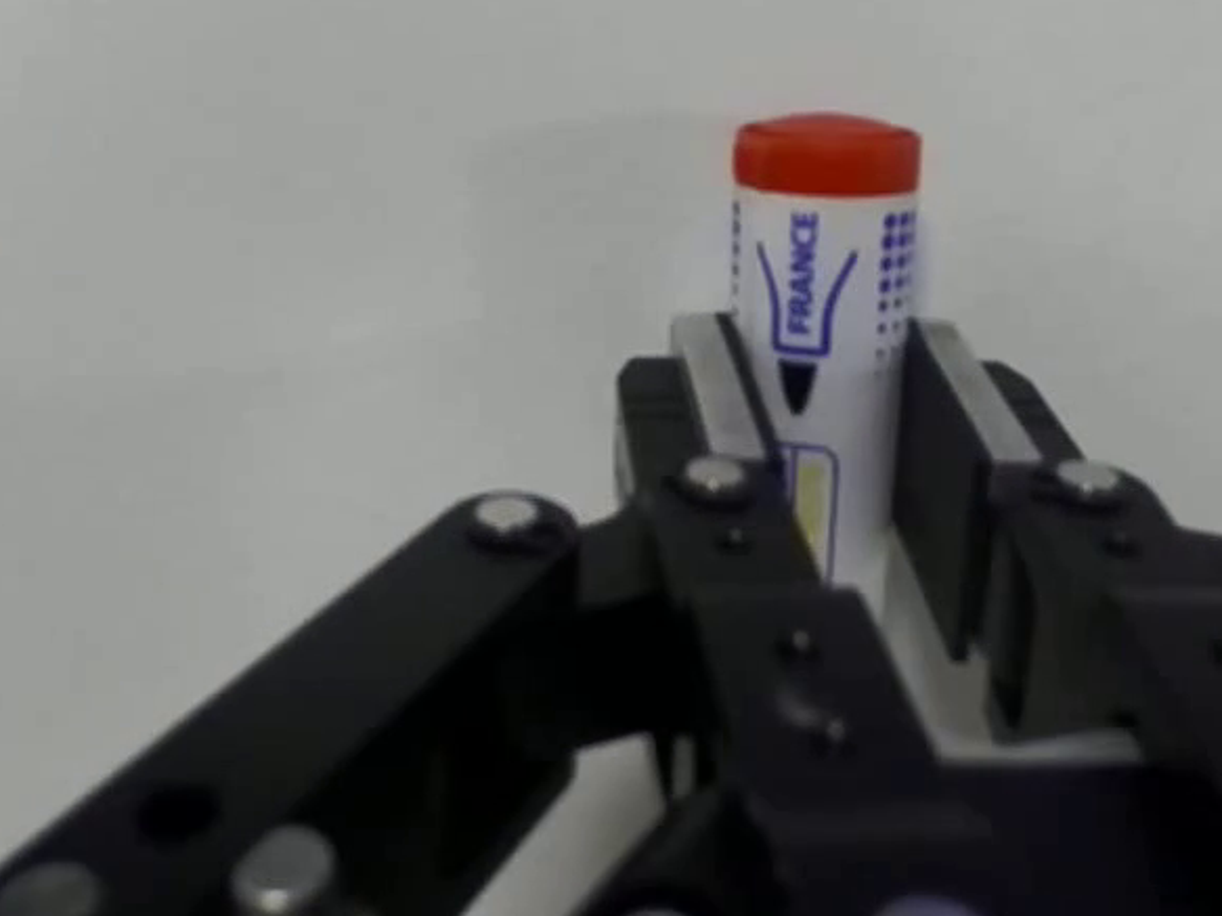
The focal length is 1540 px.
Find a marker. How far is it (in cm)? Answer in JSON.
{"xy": [820, 164], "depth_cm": 15.9}
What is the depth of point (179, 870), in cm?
8.7
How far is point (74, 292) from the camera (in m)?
0.174
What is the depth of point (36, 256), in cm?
17.3
